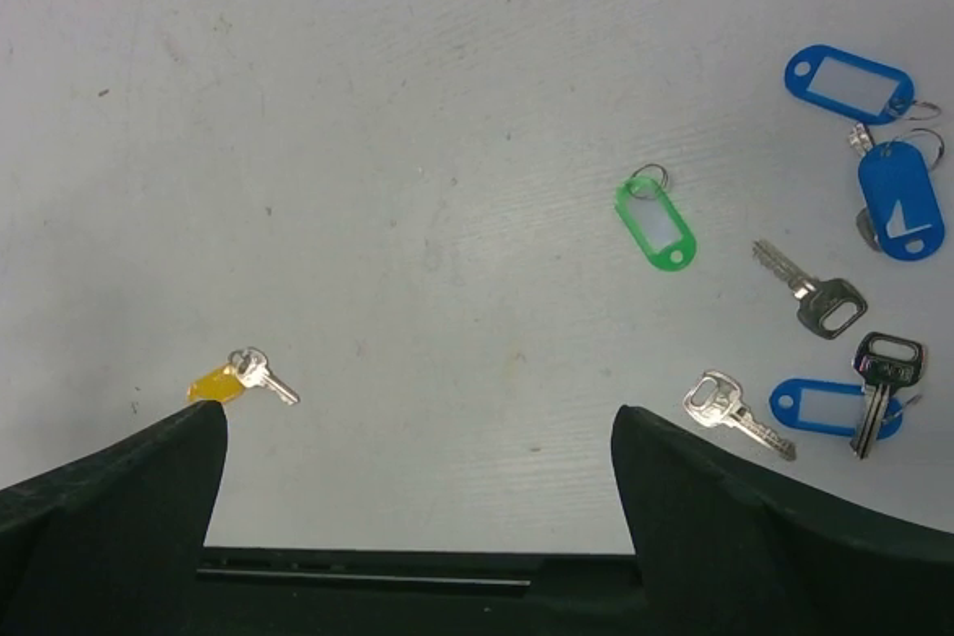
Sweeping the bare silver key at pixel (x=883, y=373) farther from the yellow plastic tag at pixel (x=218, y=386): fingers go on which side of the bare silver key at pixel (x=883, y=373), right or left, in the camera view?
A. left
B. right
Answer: A
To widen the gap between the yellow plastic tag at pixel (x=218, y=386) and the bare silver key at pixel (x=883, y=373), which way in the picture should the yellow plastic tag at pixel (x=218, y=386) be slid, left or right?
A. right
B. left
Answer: B
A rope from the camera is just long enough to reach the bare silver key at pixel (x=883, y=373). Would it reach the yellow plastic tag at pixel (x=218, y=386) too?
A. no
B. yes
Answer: A
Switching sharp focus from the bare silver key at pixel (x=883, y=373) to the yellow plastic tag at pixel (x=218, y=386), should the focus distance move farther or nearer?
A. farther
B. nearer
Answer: A
